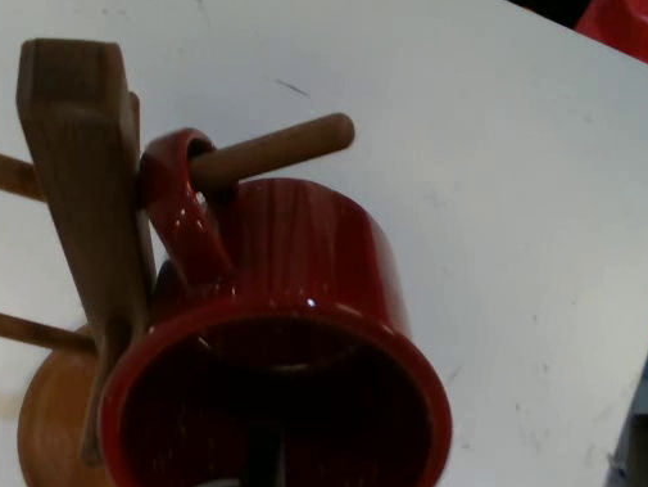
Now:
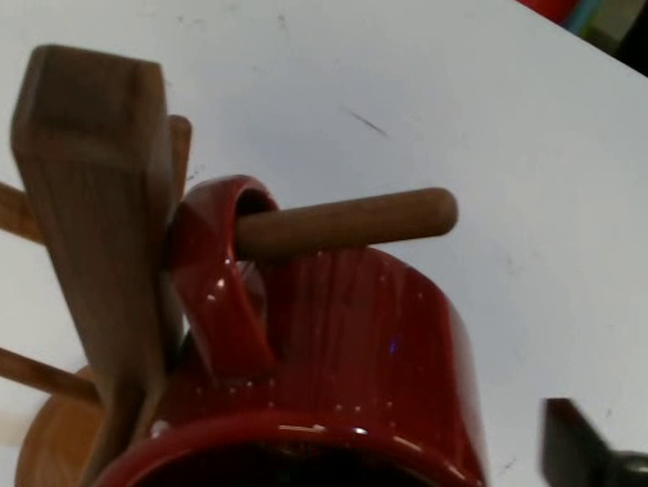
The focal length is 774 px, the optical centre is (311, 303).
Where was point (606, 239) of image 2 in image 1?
[516, 168]
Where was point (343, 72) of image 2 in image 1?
[262, 45]
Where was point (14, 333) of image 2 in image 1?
out of view
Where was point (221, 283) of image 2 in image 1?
[184, 211]
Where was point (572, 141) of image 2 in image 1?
[477, 84]
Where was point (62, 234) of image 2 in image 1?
[59, 184]
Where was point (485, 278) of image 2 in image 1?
[414, 215]
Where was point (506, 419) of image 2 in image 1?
[447, 336]
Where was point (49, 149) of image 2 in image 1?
[47, 116]
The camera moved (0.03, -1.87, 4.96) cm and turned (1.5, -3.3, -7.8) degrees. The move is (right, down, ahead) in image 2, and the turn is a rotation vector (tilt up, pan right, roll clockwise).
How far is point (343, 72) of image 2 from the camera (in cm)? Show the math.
Same point in image 1: (262, 45)
Lens distortion: small
Without the rotation = (262, 45) rotated by (-1.5, 3.3, 7.8) degrees = (340, 66)
Parallax in y = 66 - 72 = -6 px, too small to triangulate
Depth by eye: about 54.7 cm
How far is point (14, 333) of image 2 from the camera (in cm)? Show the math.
Same point in image 1: out of view, so can't triangulate
Depth by eye: about 44.3 cm
